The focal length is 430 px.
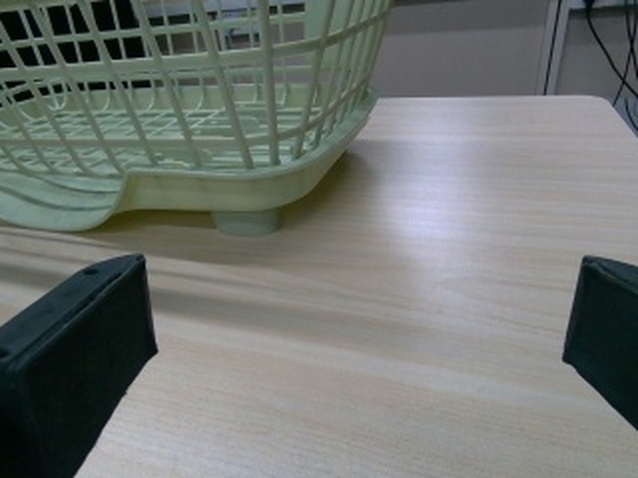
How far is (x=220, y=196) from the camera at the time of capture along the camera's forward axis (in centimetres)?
27.7

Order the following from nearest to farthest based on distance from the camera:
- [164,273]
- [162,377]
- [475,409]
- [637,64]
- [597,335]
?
[597,335], [475,409], [162,377], [164,273], [637,64]

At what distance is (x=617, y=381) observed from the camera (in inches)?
3.18

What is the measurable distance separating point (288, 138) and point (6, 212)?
23.2 centimetres

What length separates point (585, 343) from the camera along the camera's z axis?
87 mm

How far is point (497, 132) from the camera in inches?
16.68

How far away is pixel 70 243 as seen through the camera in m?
0.31

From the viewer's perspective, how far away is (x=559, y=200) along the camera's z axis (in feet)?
0.98

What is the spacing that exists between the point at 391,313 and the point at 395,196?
0.13m

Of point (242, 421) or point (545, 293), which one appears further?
point (545, 293)

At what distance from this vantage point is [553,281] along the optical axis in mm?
227

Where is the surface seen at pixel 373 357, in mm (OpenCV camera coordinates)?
(24, 53, 193)

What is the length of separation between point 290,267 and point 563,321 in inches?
5.72

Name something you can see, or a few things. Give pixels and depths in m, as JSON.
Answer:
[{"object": "wooden table", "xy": [455, 230], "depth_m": 0.278}, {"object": "light green slatted basket", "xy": [196, 188], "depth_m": 0.280}]

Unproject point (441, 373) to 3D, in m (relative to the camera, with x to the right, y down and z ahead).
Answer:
(0.052, 0.057, 0.183)

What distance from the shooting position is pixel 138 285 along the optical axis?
0.09m

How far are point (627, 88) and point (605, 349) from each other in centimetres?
167.1

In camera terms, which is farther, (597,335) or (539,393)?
(539,393)
